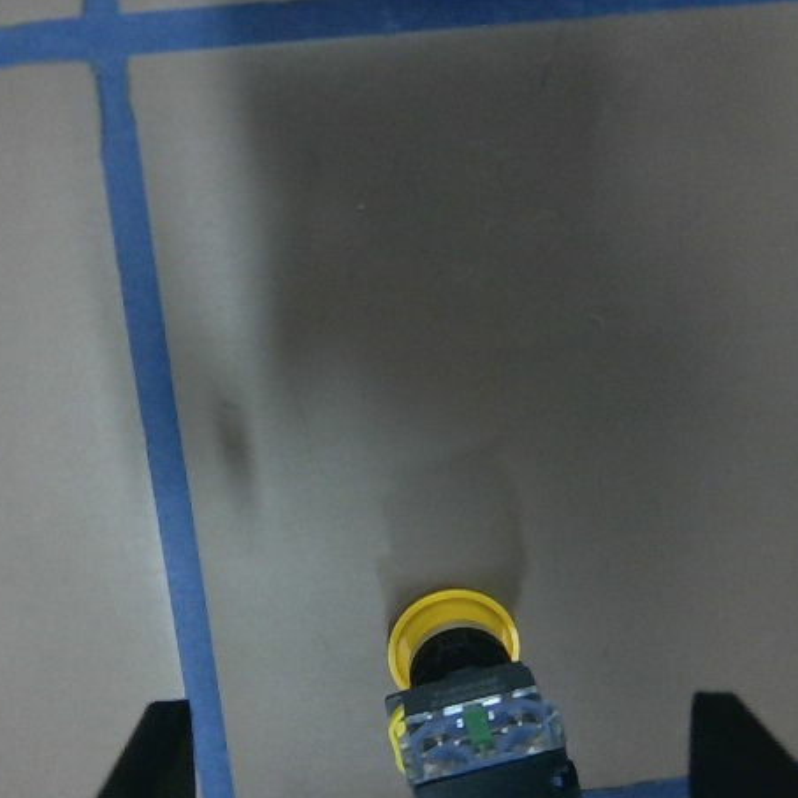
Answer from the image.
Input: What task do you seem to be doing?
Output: I seem to be reaching to pick up the object with the yellow rim from the taped-off surface.
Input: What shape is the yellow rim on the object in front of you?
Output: The yellow rim is round, like a ring.
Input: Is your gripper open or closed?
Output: It is open, with its two dark fingers held wide apart.
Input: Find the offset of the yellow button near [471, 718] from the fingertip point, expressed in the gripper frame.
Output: Right 1.0 centimetres / down 1.1 centimetres / forward 2.1 centimetres
